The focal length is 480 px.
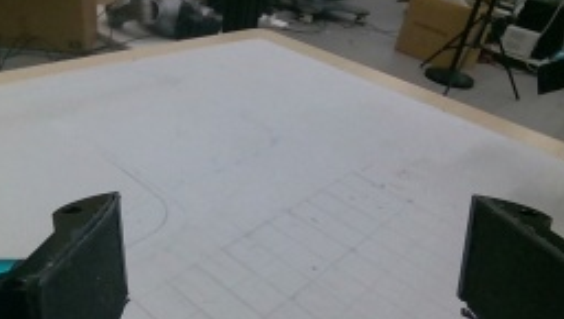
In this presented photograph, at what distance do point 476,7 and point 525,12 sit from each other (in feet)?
2.463

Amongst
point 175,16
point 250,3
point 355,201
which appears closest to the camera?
point 355,201

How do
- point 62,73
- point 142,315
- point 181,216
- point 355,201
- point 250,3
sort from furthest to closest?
point 250,3 → point 62,73 → point 355,201 → point 181,216 → point 142,315

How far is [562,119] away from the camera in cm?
247.2

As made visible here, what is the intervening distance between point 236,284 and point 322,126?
0.217 metres

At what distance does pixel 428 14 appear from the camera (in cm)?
285.6

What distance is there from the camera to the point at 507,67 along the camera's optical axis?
288.7cm

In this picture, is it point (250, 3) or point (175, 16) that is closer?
point (250, 3)

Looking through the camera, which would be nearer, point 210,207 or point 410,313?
point 410,313

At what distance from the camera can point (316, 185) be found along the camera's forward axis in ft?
1.102

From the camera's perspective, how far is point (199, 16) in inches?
93.91

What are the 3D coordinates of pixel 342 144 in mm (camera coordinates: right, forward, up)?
(49, 401, 12)

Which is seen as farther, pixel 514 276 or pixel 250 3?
pixel 250 3

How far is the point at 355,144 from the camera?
1.330 feet

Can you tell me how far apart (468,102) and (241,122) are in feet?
7.466

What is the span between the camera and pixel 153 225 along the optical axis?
26.5cm

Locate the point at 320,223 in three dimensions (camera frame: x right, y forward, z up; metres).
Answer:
(0.023, 0.298, -0.040)

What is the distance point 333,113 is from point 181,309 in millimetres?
277

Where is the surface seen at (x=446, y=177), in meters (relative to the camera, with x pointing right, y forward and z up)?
(0.127, 0.382, -0.014)

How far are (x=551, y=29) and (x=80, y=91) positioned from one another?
3.287 metres

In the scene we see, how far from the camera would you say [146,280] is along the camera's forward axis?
229 mm

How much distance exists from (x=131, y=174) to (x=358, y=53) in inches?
104.33

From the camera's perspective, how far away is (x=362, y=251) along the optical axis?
0.923 ft
